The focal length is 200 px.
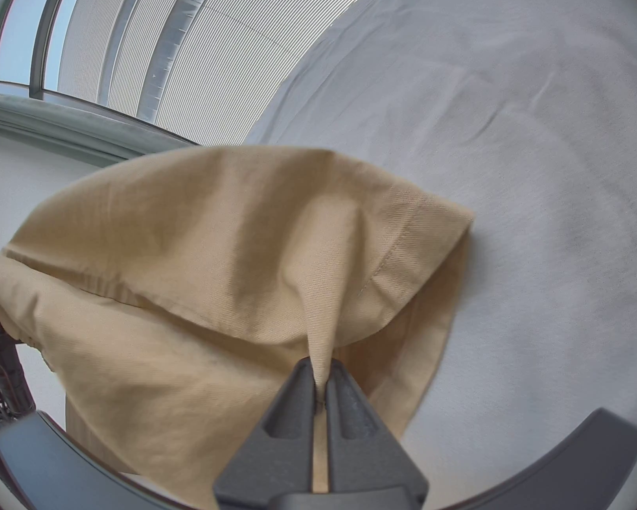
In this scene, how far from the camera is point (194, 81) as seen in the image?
73.7cm

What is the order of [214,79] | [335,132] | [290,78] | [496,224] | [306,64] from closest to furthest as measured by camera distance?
[496,224], [335,132], [306,64], [290,78], [214,79]

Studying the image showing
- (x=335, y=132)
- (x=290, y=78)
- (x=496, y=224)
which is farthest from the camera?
(x=290, y=78)

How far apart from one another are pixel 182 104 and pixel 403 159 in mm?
1299

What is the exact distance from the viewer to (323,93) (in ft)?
0.874

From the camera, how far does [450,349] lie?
0.076 metres

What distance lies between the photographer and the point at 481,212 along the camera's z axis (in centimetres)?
7.7

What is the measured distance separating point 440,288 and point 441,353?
30 millimetres

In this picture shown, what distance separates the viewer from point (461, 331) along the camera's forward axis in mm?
75

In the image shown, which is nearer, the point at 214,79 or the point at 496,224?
the point at 496,224

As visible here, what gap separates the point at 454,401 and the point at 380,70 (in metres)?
0.279

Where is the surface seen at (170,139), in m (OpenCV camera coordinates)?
(-0.823, -0.637, 0.874)

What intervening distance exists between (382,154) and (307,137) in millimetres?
161

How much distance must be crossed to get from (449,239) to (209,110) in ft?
4.239

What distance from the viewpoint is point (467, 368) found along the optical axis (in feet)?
0.221

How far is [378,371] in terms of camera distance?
10.1 cm

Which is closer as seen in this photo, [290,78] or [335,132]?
[335,132]

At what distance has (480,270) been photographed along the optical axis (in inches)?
2.91

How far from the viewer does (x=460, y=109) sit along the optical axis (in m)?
0.091

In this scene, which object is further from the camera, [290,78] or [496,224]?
[290,78]

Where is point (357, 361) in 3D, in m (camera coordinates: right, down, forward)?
(0.023, 0.063, 0.111)

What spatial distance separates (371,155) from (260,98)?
1.093 metres

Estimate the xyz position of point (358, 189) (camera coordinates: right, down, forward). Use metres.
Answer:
(0.018, -0.029, 0.088)
